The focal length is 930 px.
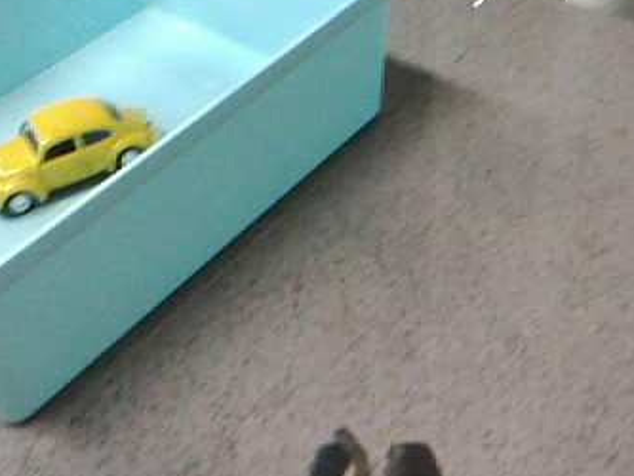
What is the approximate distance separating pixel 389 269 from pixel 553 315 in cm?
9.3

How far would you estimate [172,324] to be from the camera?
0.497 metres

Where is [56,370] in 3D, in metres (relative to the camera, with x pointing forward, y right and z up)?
(0.457, -0.125, -0.064)

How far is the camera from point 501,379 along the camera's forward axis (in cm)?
45.5

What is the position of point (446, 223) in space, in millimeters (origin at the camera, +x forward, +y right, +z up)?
(536, 75, 8)

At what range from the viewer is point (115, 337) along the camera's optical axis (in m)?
0.484

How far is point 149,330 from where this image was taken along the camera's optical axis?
495 millimetres

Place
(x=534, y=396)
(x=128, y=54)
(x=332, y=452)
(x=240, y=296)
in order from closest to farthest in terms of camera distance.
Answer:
1. (x=332, y=452)
2. (x=534, y=396)
3. (x=240, y=296)
4. (x=128, y=54)

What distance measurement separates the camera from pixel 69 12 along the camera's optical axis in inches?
26.47

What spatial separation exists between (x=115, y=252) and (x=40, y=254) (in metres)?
0.047

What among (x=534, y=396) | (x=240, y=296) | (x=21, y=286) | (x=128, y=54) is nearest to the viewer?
(x=21, y=286)

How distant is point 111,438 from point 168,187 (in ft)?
0.404

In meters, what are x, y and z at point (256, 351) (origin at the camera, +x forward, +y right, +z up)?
(0.481, -0.031, -0.058)

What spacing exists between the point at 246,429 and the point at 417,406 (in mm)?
83

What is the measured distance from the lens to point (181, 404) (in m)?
0.460

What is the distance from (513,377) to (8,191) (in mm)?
307

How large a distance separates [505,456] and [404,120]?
256 mm

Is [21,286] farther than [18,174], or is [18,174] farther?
[18,174]

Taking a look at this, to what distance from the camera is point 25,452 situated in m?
0.448

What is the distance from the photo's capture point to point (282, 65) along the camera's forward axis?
48.9 centimetres

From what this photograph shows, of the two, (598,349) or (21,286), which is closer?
(21,286)

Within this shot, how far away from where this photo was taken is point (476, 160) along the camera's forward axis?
22.58 inches

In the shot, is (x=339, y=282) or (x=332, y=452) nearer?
(x=332, y=452)
